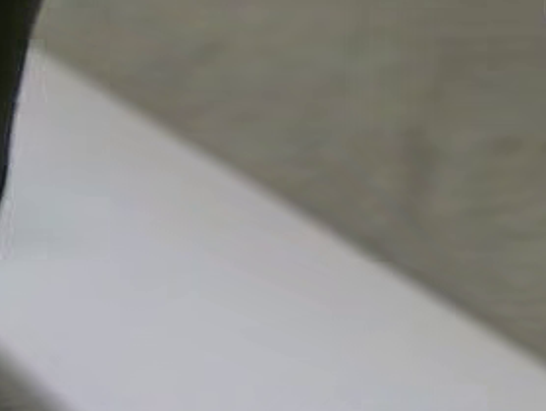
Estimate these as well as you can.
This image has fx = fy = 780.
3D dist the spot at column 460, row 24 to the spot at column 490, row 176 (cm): 13.0
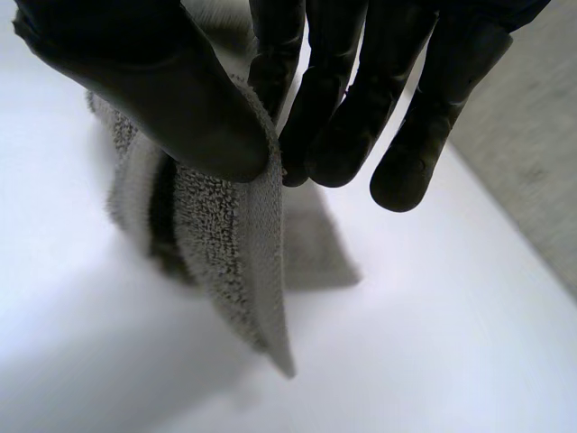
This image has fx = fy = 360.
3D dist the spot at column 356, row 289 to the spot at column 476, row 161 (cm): 40.4
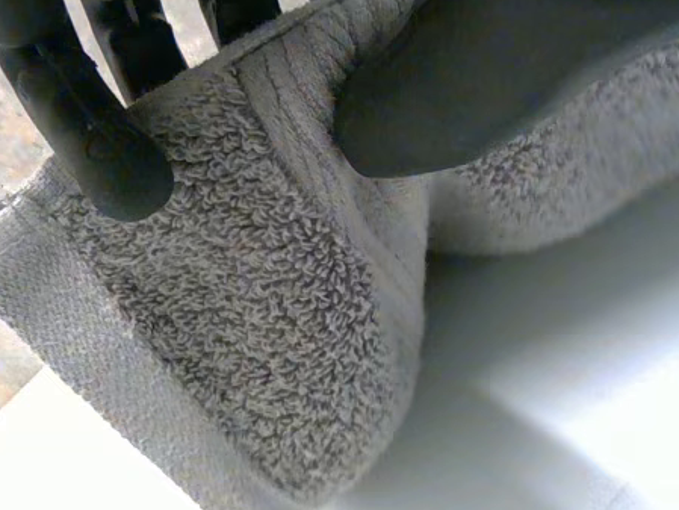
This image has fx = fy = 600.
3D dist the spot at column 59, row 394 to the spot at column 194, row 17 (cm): 40.3
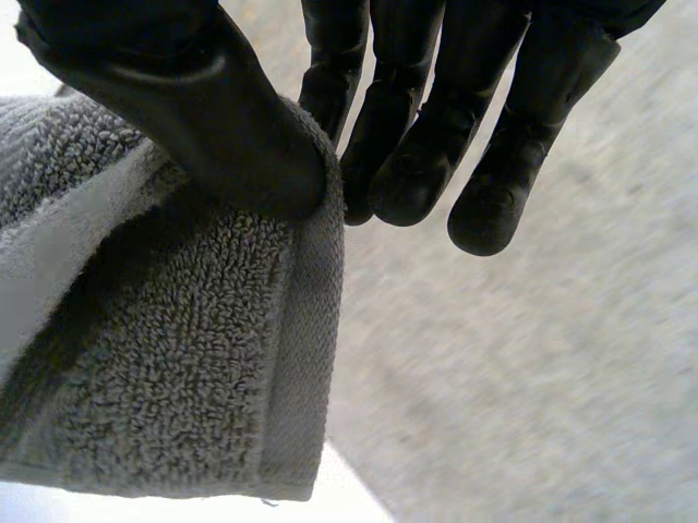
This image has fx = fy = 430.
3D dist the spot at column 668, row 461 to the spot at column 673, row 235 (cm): 29.4
